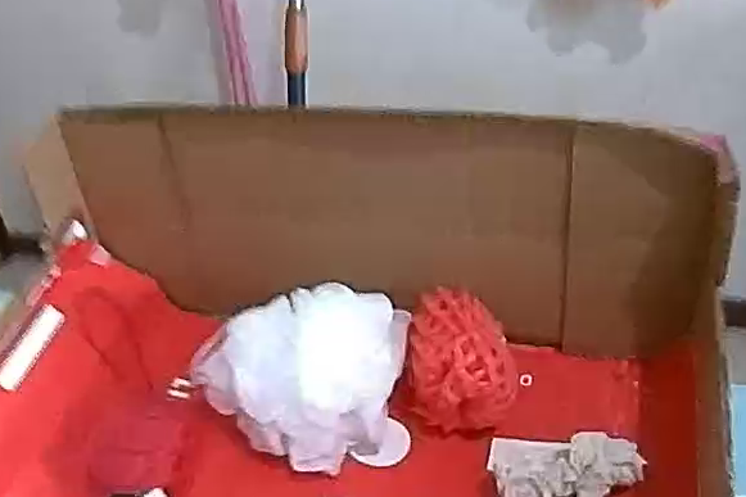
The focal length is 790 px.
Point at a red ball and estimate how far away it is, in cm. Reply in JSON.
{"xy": [457, 355], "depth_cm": 35.7}
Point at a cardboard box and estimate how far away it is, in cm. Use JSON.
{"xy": [593, 239], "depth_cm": 38.2}
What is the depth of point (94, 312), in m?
0.433
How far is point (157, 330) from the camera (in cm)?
46.0
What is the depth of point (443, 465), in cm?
38.1
